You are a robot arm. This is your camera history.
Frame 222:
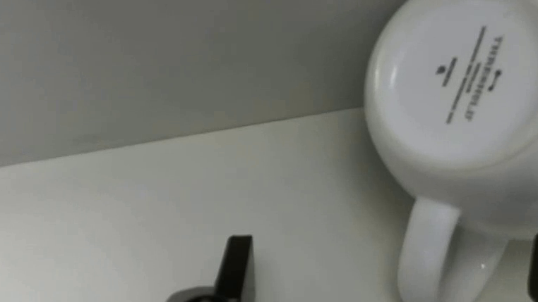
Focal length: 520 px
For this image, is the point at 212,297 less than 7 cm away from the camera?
No.
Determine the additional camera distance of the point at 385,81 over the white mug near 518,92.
3 cm.
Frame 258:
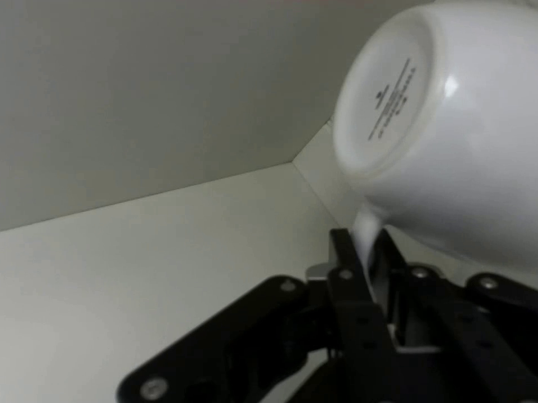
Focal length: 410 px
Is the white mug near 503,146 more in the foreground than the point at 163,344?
Yes.
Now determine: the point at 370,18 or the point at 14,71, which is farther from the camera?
The point at 370,18.
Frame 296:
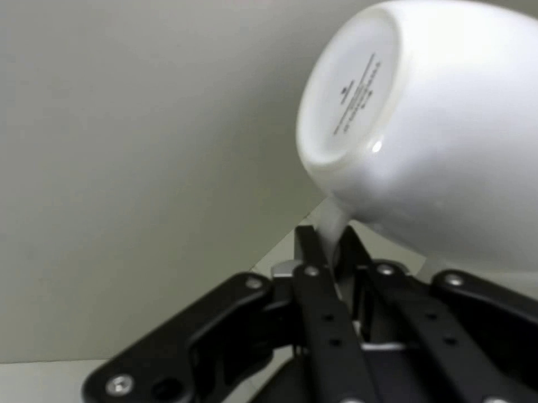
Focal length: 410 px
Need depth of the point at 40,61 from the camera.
11 cm.
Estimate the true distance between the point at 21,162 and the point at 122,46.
5 cm.
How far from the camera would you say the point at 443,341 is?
9 cm.
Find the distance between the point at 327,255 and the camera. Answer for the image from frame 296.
16 cm.
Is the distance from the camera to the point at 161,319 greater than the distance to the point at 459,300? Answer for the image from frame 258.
Yes.
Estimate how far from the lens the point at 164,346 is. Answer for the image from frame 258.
19 cm.
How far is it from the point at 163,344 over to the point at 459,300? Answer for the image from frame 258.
13 cm.
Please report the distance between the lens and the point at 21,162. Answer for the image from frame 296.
13 cm.
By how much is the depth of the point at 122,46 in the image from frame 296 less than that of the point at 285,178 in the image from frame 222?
7 cm.
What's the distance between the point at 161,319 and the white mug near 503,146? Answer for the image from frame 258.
16 cm.
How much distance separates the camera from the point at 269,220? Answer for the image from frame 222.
18 cm.
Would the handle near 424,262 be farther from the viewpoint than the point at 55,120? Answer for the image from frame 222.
Yes.
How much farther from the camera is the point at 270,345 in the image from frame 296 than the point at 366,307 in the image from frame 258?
2 cm.
